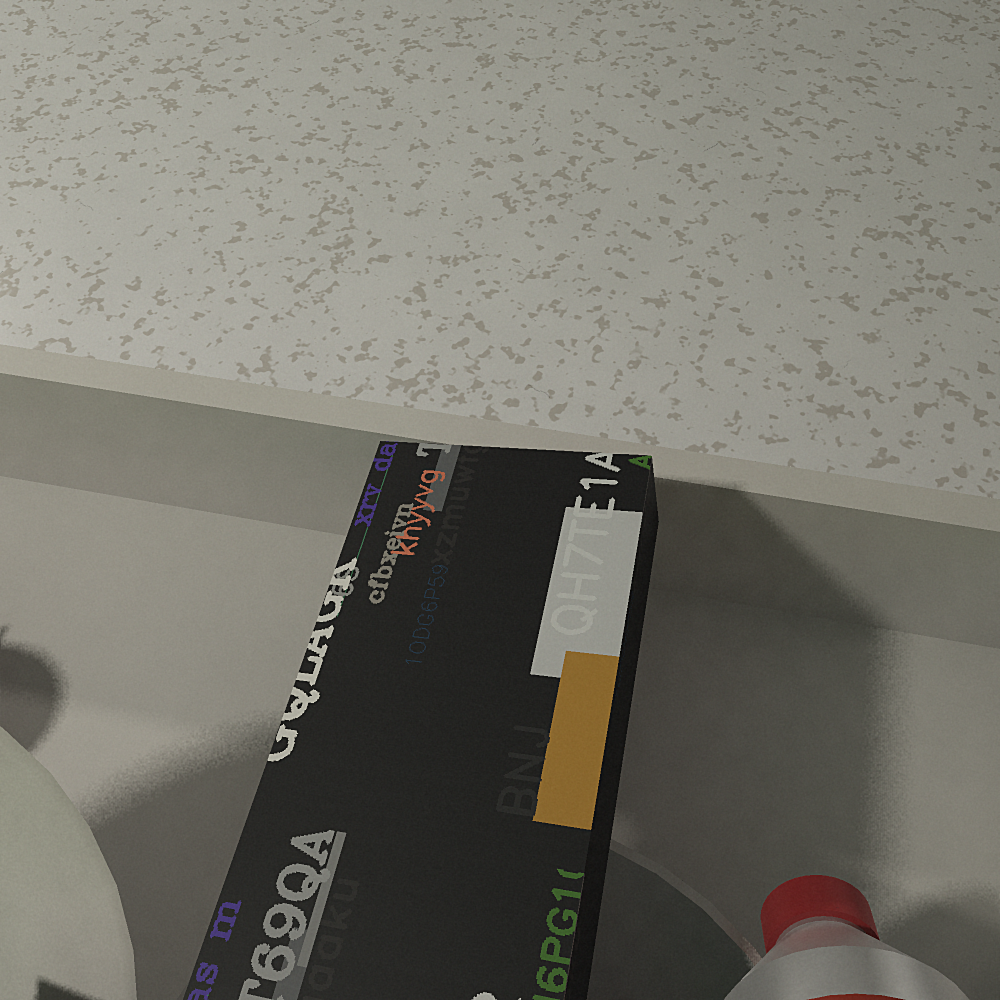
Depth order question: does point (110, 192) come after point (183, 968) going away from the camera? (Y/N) Y.
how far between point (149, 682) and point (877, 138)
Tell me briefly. The real-world distance between point (149, 682) and point (877, 138) is approximately 49.6 cm.
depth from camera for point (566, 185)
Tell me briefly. The distance between the lens and point (566, 185) is 56.4 cm.
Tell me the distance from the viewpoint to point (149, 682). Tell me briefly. Point (149, 682) appears at a camera distance of 38.2 cm.
